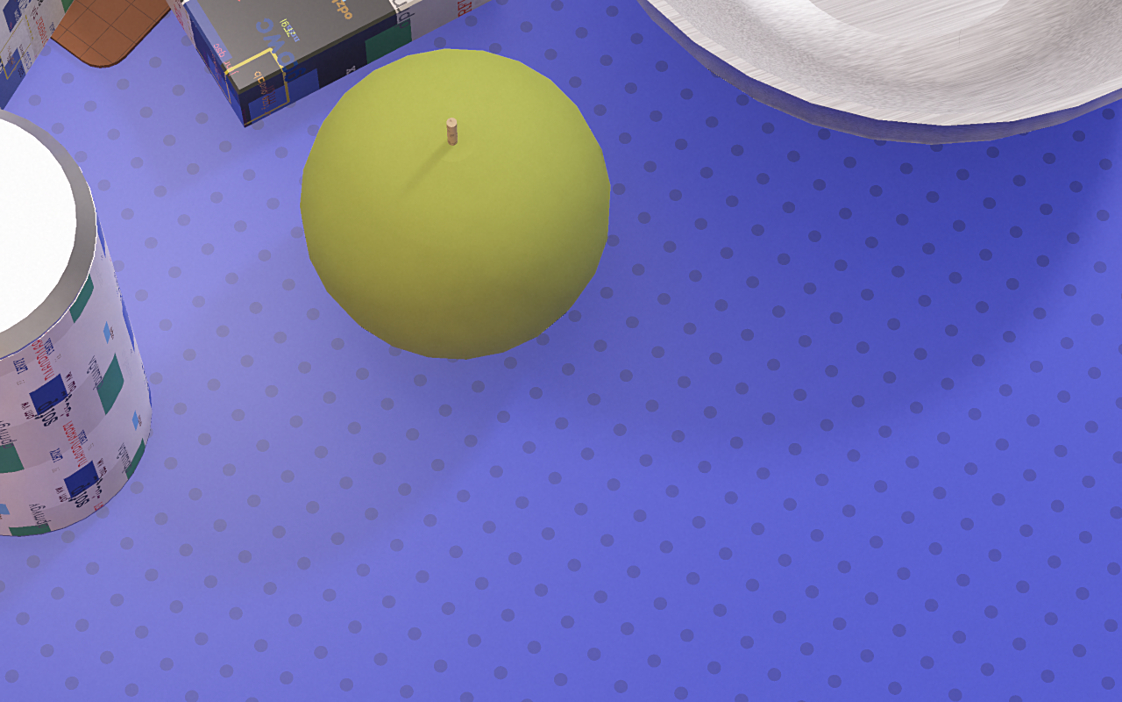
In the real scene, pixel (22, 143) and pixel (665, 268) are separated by 7.7 in, point to point.
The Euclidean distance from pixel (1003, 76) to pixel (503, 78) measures 5.8 in.
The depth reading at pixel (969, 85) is 33.3 in.
